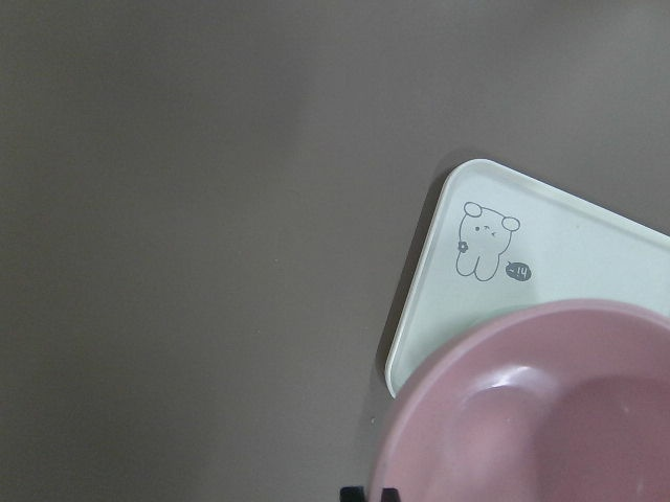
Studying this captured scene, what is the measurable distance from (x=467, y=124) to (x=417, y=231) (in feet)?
0.330

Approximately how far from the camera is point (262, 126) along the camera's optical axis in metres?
0.366

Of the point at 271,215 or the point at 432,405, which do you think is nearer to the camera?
the point at 432,405

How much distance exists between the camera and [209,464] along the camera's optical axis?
0.382 meters

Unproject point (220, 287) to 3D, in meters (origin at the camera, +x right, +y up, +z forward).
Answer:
(-0.087, -0.026, 0.370)

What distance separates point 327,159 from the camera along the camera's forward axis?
383 millimetres

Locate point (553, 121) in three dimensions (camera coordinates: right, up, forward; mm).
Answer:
(197, 119, 438)

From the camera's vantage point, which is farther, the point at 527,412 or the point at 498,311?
the point at 498,311

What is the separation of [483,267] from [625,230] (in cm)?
16.0

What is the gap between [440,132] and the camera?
40.8cm

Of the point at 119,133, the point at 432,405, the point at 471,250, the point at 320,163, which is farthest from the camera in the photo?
the point at 471,250

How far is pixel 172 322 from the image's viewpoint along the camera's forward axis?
36.3cm

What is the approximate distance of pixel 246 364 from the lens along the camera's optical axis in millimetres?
382

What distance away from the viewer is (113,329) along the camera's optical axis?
0.352m

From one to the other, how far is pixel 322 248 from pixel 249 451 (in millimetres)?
174

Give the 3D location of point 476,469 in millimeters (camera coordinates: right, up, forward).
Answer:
(62, -95, 213)

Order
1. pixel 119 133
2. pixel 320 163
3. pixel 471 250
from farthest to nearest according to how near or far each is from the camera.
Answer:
pixel 471 250
pixel 320 163
pixel 119 133

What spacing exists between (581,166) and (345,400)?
0.303 m

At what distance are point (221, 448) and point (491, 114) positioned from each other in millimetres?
356

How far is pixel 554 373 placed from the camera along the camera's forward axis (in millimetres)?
210

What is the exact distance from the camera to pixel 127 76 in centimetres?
33.6

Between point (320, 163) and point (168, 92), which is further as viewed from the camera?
point (320, 163)

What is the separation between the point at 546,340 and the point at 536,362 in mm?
14
